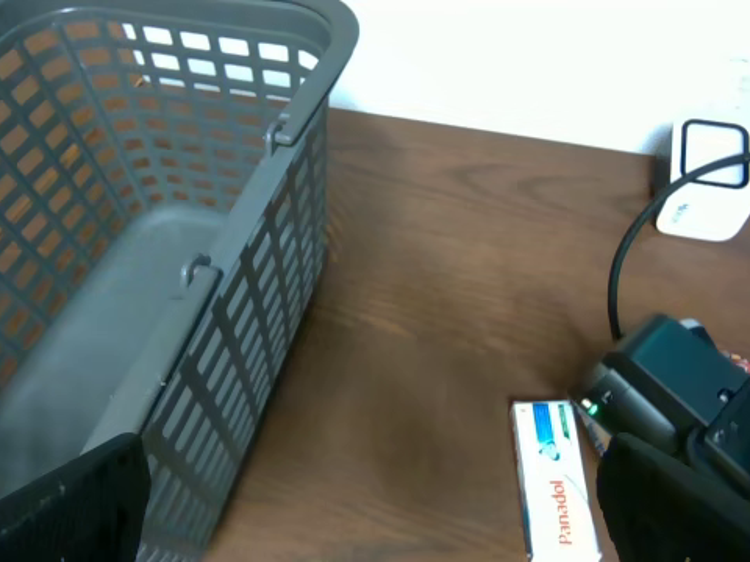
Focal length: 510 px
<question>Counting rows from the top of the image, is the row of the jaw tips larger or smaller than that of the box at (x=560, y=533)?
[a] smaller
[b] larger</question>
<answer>a</answer>
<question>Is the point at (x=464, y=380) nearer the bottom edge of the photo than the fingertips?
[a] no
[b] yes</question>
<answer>a</answer>
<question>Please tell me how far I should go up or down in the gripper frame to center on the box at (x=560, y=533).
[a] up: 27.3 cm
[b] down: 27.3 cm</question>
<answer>b</answer>
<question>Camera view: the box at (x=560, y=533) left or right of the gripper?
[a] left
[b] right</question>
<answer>b</answer>
